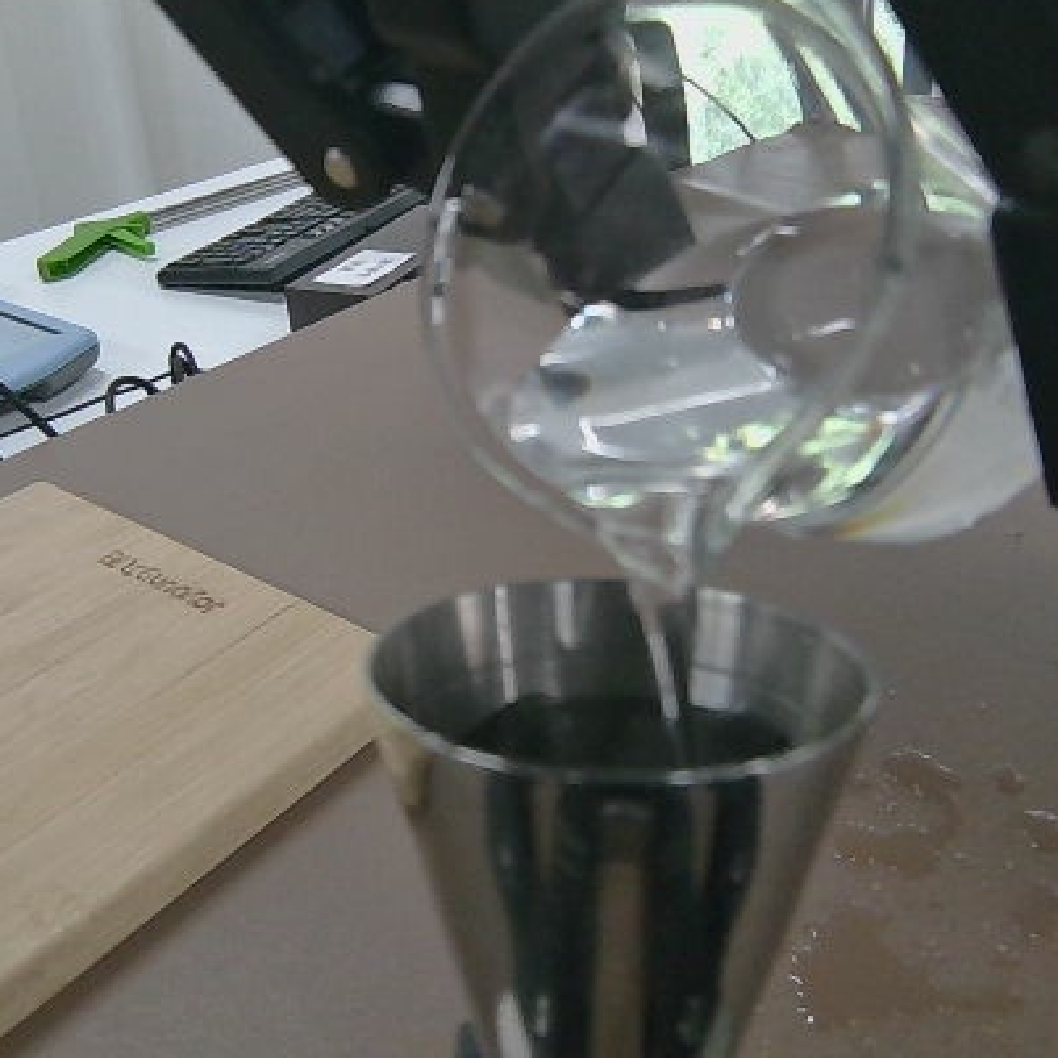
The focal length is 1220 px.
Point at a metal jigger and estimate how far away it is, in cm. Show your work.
Pixel: (617, 898)
Opposite edges: (409, 819), (825, 819)
Size in pixels = 825 − 409 = 416 px
Actual size ≈ 3.9 cm
Distance from the camera = focal length × actual size ÷ size in pixels = 1220 × 3.9 ÷ 416 = 11.4 cm
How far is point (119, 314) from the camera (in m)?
1.099
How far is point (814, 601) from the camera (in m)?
0.472
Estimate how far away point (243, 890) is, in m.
0.358
